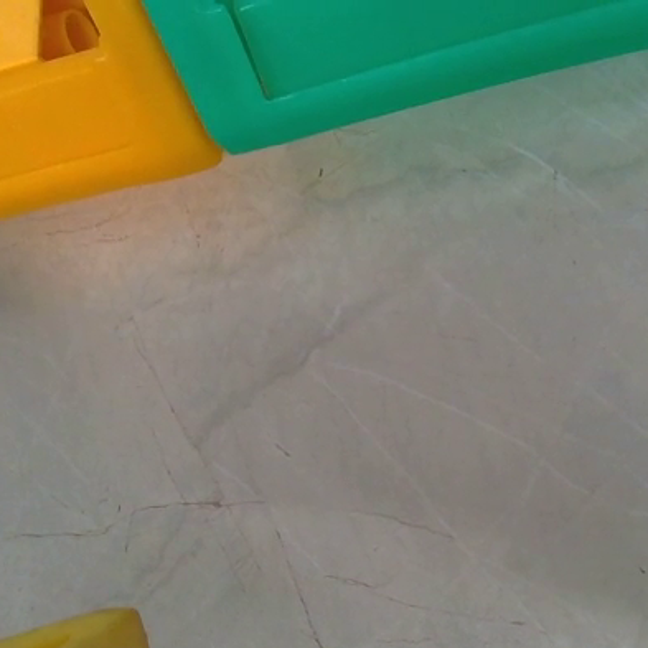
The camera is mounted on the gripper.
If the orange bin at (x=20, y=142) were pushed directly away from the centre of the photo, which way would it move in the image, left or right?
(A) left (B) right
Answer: A
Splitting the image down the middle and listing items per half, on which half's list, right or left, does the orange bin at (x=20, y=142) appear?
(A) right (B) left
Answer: B
